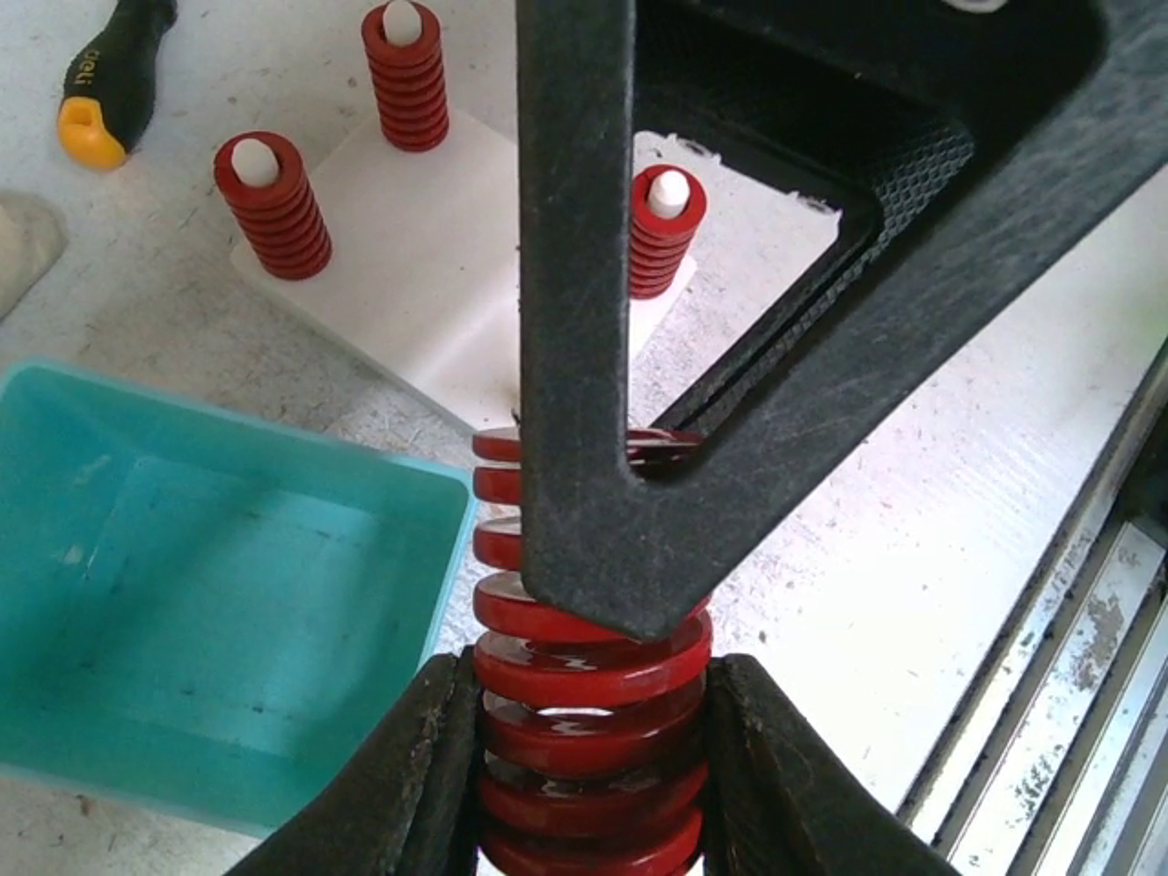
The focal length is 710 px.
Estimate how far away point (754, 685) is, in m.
0.079
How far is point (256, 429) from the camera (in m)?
0.216
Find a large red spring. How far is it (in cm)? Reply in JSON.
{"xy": [594, 771], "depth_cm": 7.9}
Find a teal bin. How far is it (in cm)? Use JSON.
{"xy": [225, 583], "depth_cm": 26.3}
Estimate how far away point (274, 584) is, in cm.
26.5
